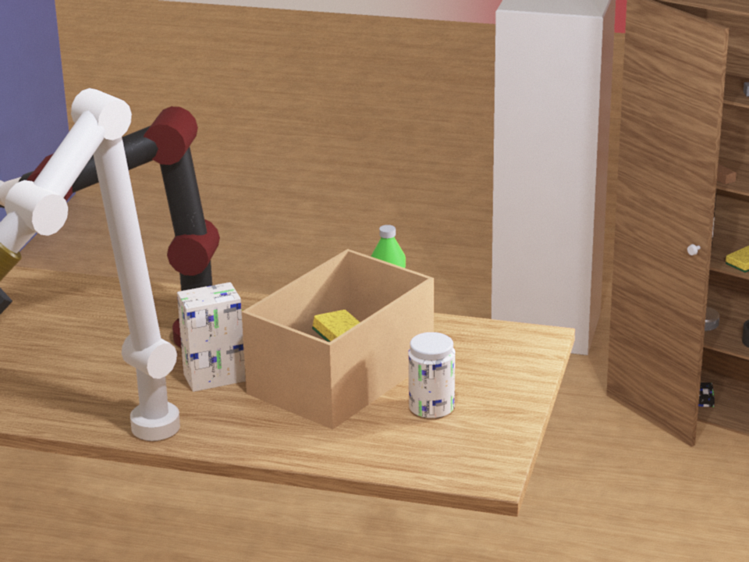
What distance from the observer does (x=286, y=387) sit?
3068 millimetres

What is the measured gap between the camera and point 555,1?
4726 mm

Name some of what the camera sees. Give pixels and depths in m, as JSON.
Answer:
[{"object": "jar", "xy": [431, 375], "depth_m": 3.012}]

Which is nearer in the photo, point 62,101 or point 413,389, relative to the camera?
point 413,389

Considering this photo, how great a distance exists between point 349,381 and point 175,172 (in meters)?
0.49

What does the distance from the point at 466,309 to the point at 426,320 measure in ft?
7.17

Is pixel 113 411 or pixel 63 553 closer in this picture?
pixel 113 411

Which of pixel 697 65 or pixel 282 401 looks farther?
pixel 697 65

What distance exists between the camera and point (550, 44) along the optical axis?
15.363 ft

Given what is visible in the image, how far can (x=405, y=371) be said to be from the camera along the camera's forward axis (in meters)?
3.17

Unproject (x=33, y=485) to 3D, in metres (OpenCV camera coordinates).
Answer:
(-0.893, 0.535, 4.564)

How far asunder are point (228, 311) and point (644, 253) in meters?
1.78

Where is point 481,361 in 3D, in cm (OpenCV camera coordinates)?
(19.9, 14.9, 323.2)

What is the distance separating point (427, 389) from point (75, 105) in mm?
787

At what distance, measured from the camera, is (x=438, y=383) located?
302.1 cm

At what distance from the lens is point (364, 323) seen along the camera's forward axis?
9.915 ft

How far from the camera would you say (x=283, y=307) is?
3.15 meters

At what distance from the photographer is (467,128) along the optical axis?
661.2 cm
